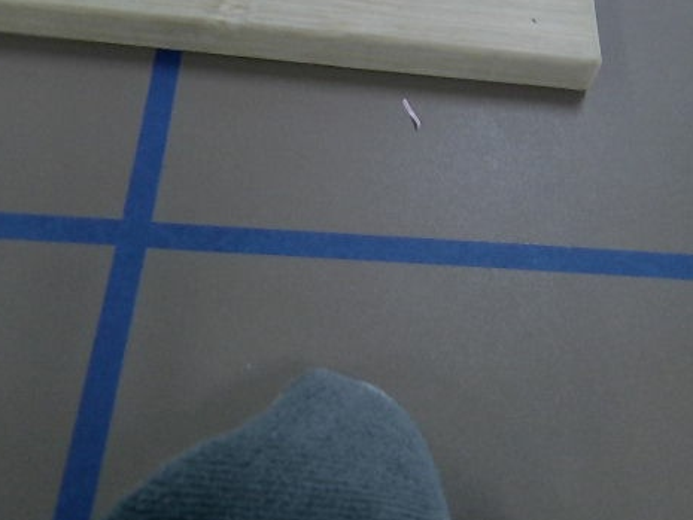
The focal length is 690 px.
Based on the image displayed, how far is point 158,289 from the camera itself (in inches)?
8.83

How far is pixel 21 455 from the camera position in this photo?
199mm

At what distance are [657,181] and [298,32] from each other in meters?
0.146

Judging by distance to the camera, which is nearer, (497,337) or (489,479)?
(489,479)

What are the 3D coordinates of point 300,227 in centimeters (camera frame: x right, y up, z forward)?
(-1.6, 1.1, 23.7)

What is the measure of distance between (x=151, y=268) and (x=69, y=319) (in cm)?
2.9

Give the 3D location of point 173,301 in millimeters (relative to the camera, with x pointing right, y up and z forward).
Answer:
(-55, -13, 223)

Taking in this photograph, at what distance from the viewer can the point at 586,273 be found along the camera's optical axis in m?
0.235

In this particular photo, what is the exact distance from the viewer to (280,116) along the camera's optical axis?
25.9cm

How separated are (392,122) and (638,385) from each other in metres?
0.126

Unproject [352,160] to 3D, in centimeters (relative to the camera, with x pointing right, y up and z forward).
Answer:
(0.2, 3.6, 25.1)

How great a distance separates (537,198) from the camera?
0.248m

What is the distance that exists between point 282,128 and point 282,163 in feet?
0.051

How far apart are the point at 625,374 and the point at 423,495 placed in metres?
0.090

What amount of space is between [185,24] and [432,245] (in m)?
0.124

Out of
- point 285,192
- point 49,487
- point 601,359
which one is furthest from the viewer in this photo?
point 285,192

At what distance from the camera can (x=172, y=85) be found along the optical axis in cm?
26.2

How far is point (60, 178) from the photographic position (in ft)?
0.791

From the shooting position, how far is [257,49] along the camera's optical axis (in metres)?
0.265

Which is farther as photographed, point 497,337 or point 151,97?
point 151,97

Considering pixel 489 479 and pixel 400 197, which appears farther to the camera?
pixel 400 197

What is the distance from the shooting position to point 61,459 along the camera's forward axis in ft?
0.652

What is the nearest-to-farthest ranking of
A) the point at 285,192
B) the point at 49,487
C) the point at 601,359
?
the point at 49,487 < the point at 601,359 < the point at 285,192
